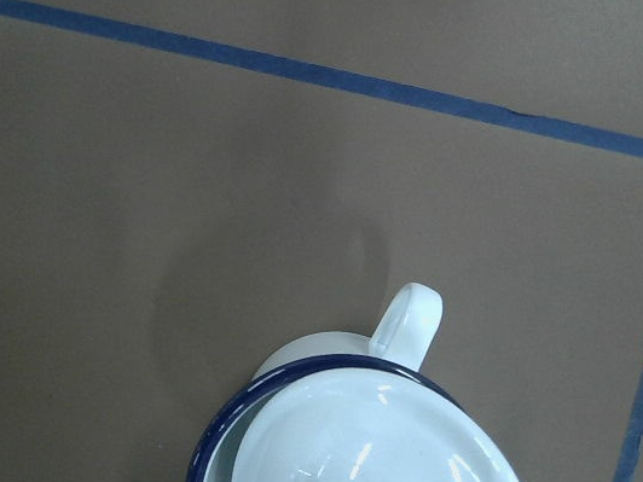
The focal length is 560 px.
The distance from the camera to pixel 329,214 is 29 cm.
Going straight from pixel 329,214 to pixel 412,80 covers 8 cm.
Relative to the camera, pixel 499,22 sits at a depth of 29 cm.
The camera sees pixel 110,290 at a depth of 29 cm.
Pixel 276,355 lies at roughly 29 cm from the camera.
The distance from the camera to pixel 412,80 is 29 cm.
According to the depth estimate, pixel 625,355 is 29 cm from the camera.
